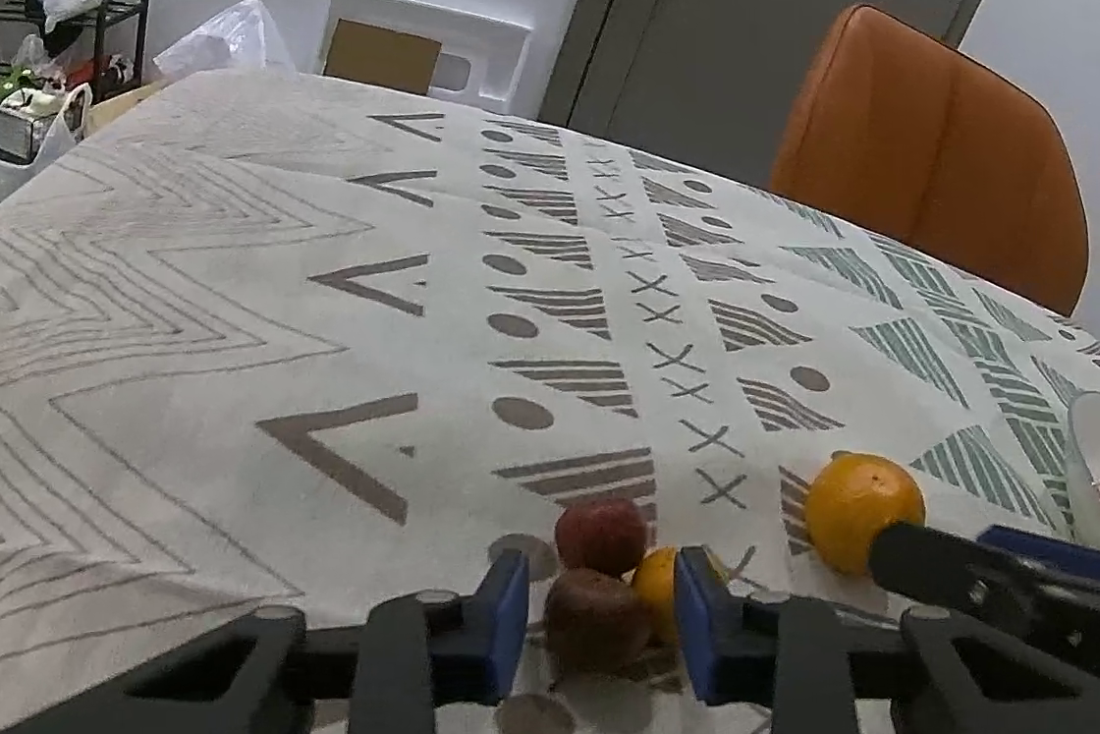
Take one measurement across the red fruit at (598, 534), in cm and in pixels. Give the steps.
Real size ≈ 2.3 cm
Endpoints: (554, 525), (647, 544)
Apparent size = √((647 - 554)² + (544 - 525)²) = 95 px
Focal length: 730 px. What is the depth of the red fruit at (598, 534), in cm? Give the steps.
Depth = focal length × real size / apparent size = 730 × 2.3 / 95 = 17.7 cm
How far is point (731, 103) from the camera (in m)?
1.57
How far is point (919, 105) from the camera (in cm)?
68.0
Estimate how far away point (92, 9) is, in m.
1.13
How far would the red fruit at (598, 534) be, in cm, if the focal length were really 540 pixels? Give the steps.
Depth = focal length × real size / apparent size = 540 × 2.3 / 95 = 13.1 cm
